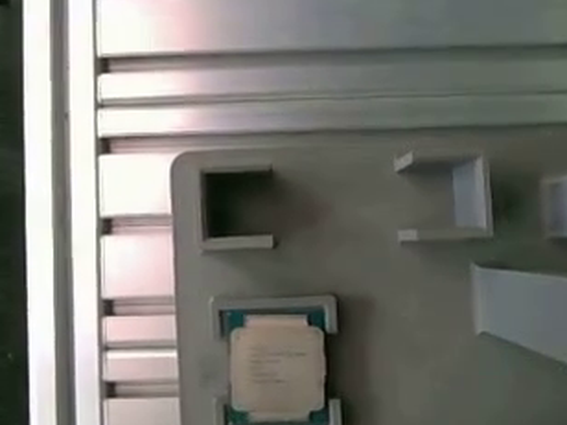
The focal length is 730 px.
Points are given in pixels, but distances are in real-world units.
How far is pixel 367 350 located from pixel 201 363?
0.079 m

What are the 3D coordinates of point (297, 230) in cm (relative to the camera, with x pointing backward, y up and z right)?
(-35.1, -0.9, 0.6)

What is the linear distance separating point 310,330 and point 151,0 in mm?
178

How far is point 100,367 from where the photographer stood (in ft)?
1.160

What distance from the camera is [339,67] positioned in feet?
1.184

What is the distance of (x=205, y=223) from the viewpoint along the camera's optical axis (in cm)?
31.4

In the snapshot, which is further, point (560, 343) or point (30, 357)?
point (30, 357)

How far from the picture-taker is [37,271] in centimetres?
35.2

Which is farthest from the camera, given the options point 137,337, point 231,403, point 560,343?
point 137,337

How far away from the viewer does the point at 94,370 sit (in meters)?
0.352

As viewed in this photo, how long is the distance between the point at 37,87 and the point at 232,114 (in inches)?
3.85

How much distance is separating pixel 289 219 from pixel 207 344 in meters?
0.071

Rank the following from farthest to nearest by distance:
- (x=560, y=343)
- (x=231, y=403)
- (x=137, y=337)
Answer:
(x=137, y=337) > (x=231, y=403) > (x=560, y=343)

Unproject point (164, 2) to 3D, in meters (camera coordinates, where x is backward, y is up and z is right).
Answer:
(-0.358, 0.104, -0.059)

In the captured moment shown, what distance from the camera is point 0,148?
1178 millimetres

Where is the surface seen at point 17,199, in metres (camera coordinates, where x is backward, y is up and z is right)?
(-1.173, 0.021, -0.436)

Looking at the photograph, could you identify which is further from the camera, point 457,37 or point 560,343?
point 457,37

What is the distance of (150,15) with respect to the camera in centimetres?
35.8

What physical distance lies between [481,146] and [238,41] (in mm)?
128

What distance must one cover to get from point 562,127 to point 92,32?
23.6 centimetres

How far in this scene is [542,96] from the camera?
14.29 inches

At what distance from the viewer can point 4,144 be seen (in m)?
1.178
